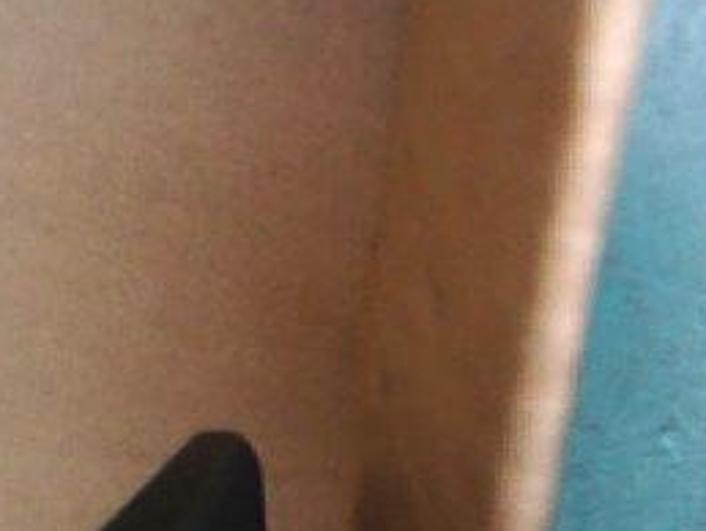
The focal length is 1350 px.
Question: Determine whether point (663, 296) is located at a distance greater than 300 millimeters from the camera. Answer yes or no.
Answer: No

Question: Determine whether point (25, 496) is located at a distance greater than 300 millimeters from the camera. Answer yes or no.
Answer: No

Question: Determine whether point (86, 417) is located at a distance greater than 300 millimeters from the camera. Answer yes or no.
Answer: No

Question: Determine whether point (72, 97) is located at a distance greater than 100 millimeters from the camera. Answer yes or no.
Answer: Yes

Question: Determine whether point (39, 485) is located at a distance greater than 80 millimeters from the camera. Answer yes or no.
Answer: Yes

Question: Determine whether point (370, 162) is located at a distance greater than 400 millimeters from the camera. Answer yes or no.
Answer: No

